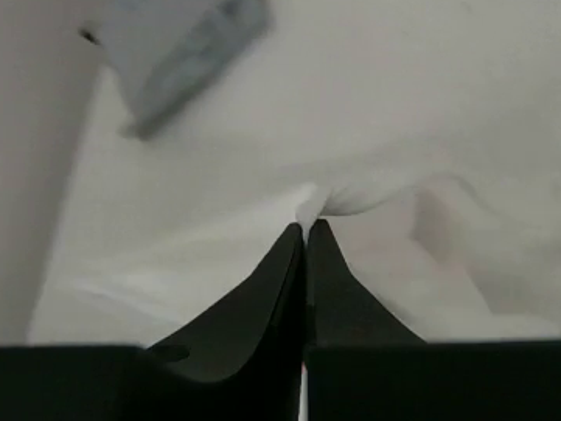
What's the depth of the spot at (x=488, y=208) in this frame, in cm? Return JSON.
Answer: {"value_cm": 30.8}
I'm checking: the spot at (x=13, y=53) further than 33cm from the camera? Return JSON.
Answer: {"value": true}
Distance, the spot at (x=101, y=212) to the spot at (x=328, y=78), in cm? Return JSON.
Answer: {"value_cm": 28.7}
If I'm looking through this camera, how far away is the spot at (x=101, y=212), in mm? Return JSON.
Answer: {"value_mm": 594}
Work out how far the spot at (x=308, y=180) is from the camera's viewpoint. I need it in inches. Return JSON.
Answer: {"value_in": 16.0}
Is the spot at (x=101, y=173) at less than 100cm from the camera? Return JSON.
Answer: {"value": true}
